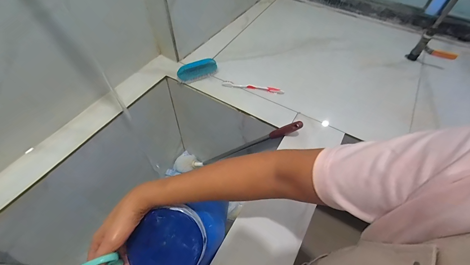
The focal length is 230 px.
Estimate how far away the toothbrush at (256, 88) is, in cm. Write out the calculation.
Opposite edges: (221, 83), (284, 91)
True size across the line of sight ~ 18.3 cm
Size in the image = sqrt((284 - 221)**2 + (91 - 83)**2) = 64 px
Distance from the camera = focal length * true size / size in the image = 230 * 18.3 / 64 = 65.8 cm
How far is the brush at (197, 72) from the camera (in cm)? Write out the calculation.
Opposite edges: (177, 76), (216, 64)
True size across the line of sight ~ 12.4 cm
Size in the image = sqrt((216 - 177)**2 + (76 - 64)**2) = 41 px
Distance from the camera = focal length * true size / size in the image = 230 * 12.4 / 41 = 69.6 cm
